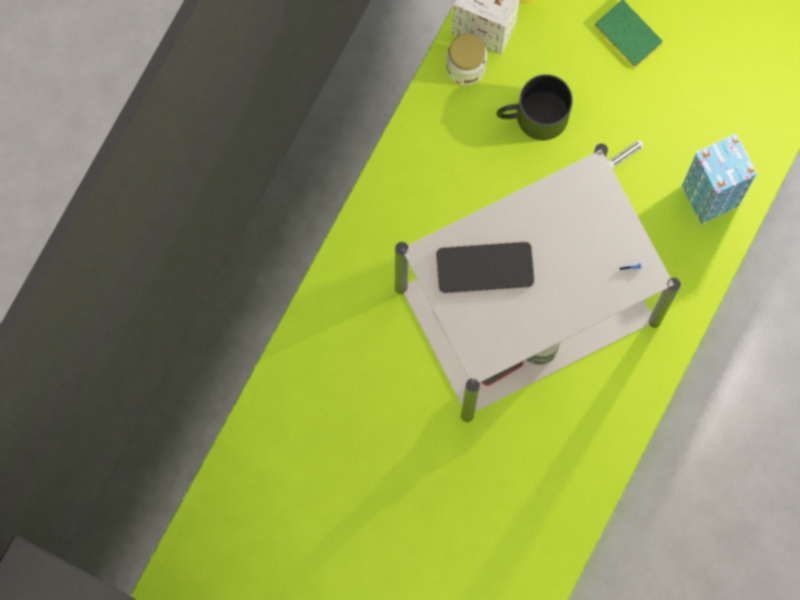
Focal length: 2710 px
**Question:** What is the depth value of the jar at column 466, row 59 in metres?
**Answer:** 4.3 m.

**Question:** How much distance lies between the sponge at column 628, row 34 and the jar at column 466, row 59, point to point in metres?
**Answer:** 0.3 m.

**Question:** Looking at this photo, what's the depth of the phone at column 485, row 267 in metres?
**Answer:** 4.1 m.

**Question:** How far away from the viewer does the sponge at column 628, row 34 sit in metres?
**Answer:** 4.4 m.

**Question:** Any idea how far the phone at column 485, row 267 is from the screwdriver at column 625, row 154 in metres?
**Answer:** 0.5 m.

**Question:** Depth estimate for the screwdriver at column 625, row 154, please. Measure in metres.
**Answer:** 4.4 m.

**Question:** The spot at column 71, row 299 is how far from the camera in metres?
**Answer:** 4.0 m.

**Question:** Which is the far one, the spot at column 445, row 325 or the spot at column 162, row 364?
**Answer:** The spot at column 162, row 364.

